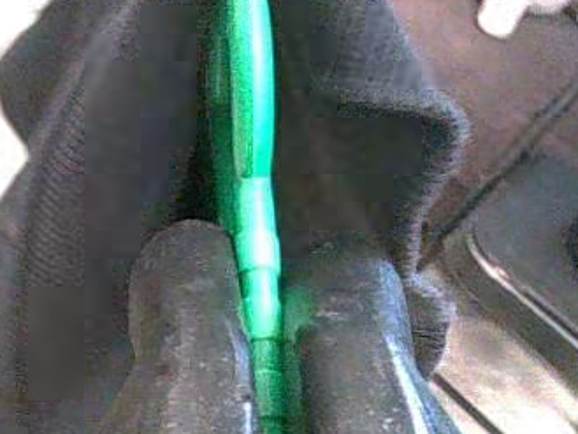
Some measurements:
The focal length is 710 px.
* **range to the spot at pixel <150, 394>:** 2.5 in
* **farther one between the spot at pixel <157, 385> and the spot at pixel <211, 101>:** the spot at pixel <211, 101>
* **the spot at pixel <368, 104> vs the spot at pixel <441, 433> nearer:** the spot at pixel <441, 433>
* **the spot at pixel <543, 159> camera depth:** 38.6 in
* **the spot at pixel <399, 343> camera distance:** 2.9 in
